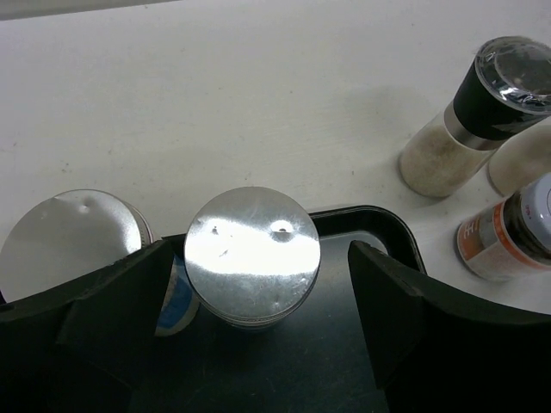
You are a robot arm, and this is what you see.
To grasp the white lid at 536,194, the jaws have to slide right.
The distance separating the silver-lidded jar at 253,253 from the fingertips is 1.0 cm.
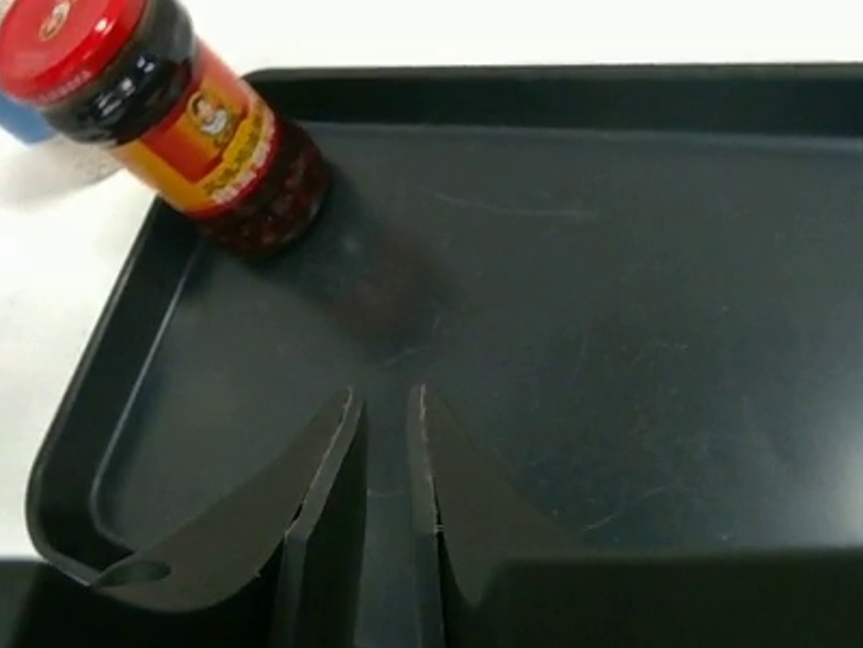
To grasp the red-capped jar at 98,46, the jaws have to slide left.
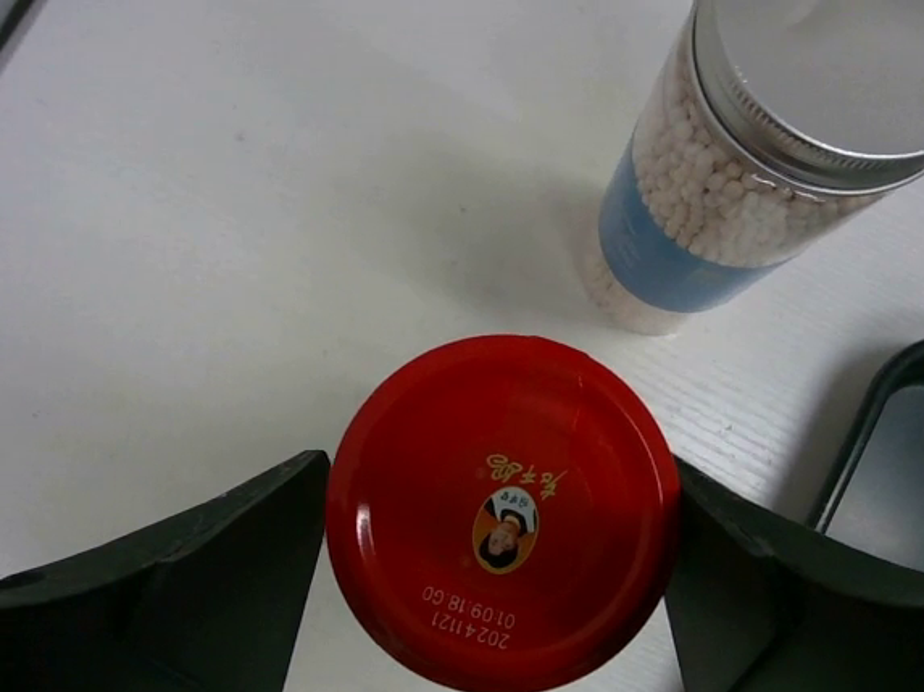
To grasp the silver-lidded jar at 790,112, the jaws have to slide right.
